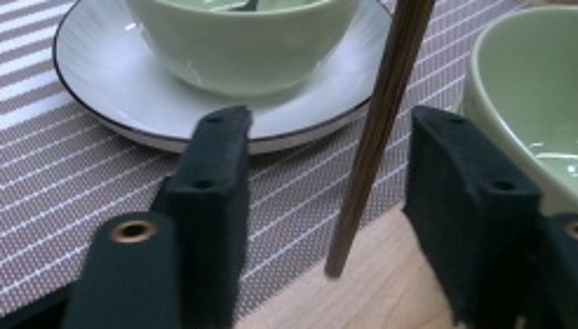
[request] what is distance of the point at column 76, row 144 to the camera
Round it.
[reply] 24 centimetres.
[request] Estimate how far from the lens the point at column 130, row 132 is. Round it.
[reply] 21 centimetres.
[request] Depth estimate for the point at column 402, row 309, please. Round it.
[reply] 19 centimetres.
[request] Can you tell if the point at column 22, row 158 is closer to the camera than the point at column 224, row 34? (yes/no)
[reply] No.
